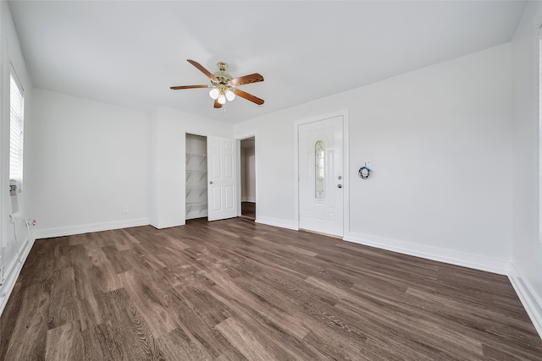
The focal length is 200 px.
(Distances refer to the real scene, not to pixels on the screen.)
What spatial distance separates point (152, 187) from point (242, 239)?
2392 millimetres

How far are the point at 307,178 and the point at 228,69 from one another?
2194 millimetres

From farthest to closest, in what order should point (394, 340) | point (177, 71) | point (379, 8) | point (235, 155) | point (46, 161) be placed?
point (235, 155) → point (46, 161) → point (177, 71) → point (379, 8) → point (394, 340)

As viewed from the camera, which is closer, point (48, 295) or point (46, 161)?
point (48, 295)

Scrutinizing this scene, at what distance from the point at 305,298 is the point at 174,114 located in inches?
161

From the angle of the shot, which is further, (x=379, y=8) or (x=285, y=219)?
(x=285, y=219)

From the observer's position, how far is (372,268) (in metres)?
2.23

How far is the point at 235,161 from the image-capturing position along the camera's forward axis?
17.0ft

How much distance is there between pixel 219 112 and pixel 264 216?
2.43 meters

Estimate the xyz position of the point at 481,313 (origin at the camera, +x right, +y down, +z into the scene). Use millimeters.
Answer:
(1539, 973, 1494)

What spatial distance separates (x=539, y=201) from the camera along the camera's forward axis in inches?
57.9

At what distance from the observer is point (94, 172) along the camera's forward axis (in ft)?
12.4

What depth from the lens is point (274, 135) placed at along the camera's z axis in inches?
170

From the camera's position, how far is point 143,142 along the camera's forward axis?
4316 mm

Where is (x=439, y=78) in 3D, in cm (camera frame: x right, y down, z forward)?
(205, -124, 247)

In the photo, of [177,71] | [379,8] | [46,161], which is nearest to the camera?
[379,8]

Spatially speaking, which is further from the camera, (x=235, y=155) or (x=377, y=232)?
(x=235, y=155)

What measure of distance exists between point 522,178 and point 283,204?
3.13 meters

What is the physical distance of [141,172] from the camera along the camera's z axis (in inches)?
169

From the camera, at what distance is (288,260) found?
7.98 feet

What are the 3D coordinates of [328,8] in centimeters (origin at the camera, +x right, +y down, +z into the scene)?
(48, -144, 171)

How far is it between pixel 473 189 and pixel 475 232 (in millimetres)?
470

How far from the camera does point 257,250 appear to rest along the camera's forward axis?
277cm
